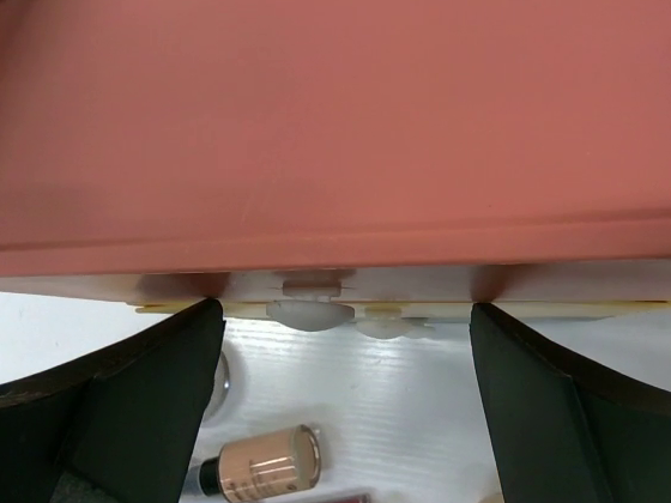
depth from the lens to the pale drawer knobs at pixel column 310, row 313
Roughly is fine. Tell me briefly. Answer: Its depth is about 15 cm.
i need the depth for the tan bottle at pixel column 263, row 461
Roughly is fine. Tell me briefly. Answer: Approximately 27 cm.
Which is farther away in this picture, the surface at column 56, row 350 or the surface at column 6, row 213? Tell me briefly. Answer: The surface at column 56, row 350, by depth.
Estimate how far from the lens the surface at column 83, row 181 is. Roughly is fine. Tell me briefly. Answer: It's roughly 11 cm from the lens.
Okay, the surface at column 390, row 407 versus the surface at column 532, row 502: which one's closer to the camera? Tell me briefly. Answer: Going with the surface at column 532, row 502.
